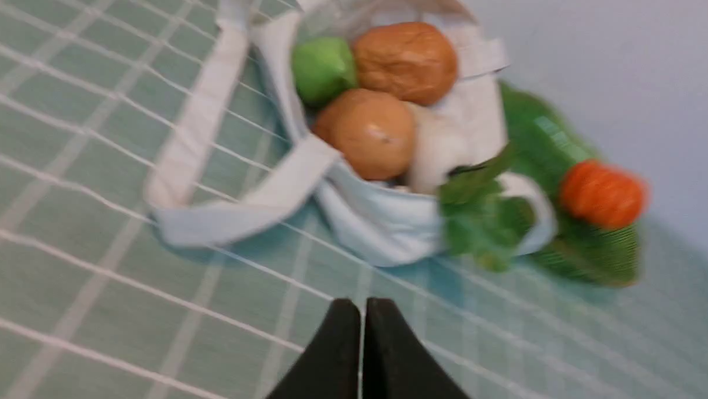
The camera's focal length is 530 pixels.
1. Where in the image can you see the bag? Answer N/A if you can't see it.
(x=381, y=222)
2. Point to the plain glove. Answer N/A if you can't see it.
N/A
